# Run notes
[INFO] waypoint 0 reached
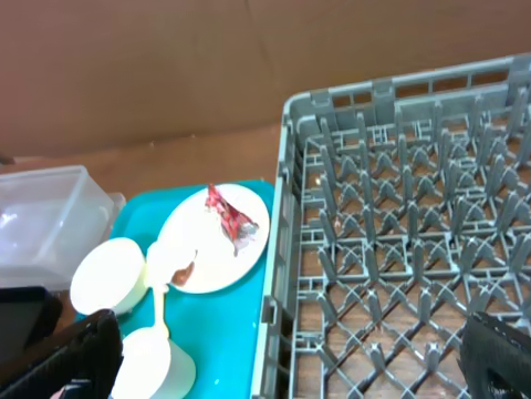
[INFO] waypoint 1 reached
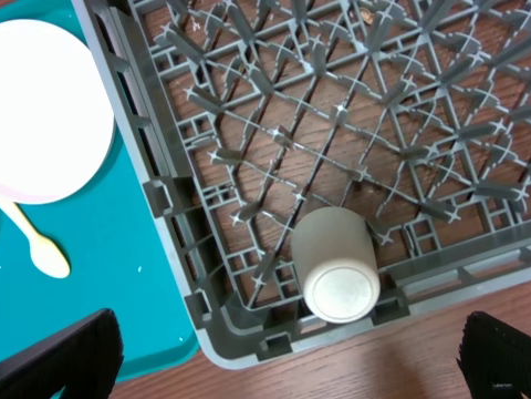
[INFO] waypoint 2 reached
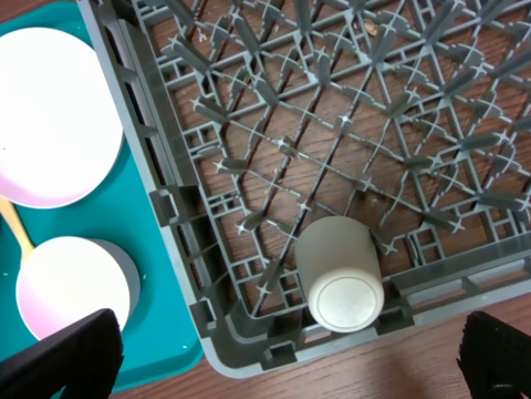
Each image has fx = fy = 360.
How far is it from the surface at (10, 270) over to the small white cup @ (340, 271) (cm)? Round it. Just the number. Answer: 39
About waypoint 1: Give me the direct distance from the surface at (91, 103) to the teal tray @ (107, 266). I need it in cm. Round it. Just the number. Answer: 18
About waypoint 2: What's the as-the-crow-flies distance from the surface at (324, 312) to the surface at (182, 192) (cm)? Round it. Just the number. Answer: 17
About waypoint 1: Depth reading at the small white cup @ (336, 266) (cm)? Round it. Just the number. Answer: 25
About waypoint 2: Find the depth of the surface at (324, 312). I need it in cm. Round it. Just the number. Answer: 25
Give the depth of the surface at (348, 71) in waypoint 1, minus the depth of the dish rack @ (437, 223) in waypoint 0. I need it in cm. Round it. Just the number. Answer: -11
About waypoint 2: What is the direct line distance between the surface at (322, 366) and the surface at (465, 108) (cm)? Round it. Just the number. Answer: 30
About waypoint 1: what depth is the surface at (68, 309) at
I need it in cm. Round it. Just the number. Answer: 42
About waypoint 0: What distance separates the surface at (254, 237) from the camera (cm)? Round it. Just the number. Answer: 55
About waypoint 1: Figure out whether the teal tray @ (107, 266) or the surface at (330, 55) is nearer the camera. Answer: surface at (330, 55)
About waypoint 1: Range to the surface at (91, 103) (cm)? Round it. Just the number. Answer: 39
